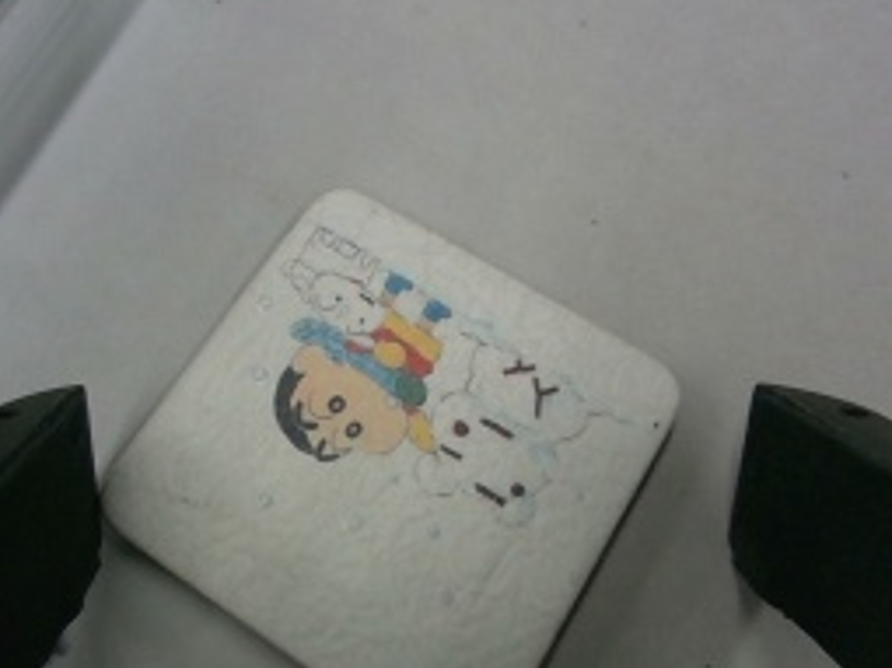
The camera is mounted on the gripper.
**Question:** Where along the depth axis is the small printed card at (386,459), counting from the camera?
**Answer:** 105 millimeters

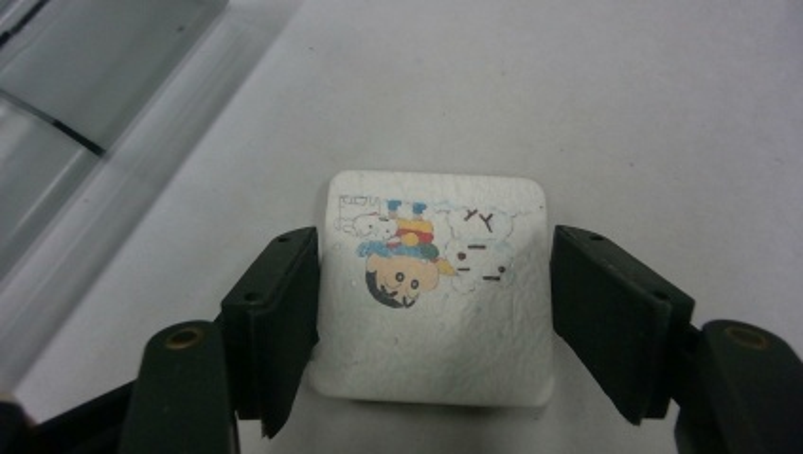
**Question:** Where along the depth axis is the small printed card at (436,314), counting from the camera?
**Answer:** 88 millimeters

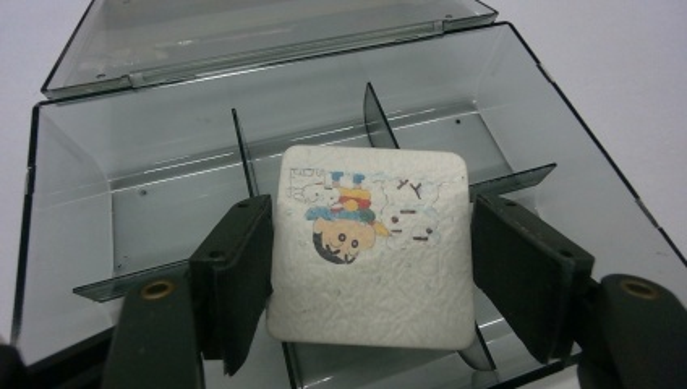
**Question:** Where along the depth axis is the small printed card at (373,261), counting from the camera?
**Answer:** 90 millimeters

